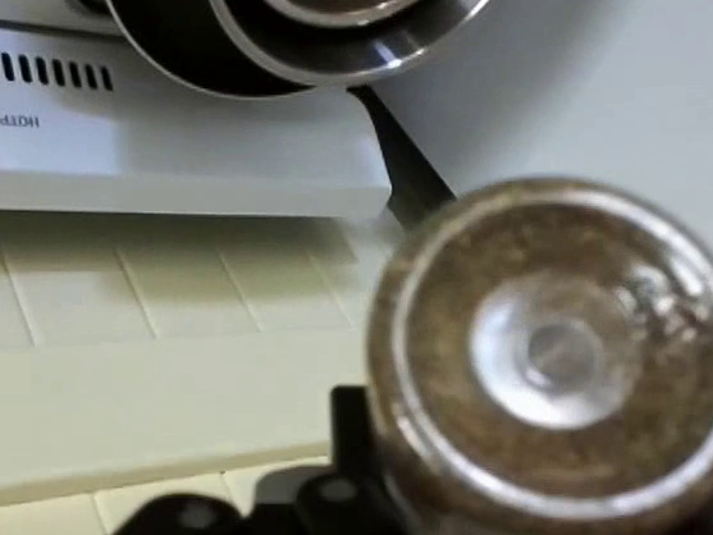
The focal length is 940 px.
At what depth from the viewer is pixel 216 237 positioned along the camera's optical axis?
74.7cm

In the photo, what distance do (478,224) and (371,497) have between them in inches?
1.51

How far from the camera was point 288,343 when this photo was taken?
2.201ft

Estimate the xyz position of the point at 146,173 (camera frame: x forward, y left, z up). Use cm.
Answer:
(60.6, 13.6, 6.0)

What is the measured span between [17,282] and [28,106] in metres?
0.12

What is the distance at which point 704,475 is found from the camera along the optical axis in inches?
4.11

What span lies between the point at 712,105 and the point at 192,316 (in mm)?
376

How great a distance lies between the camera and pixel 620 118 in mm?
691

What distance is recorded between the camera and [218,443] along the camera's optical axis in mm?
569

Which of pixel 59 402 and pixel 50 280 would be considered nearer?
pixel 59 402

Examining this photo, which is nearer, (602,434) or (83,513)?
(602,434)

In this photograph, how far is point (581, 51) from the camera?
2.346ft

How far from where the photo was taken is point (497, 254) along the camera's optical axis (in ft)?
0.39

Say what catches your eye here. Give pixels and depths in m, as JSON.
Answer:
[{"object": "spice bottle", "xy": [562, 357], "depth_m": 0.115}]

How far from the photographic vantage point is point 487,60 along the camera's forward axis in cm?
78.4

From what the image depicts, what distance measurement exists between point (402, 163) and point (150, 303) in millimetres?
308

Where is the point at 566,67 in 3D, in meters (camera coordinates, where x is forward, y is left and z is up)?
(0.725, -0.155, 0.148)

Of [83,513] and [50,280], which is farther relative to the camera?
[50,280]
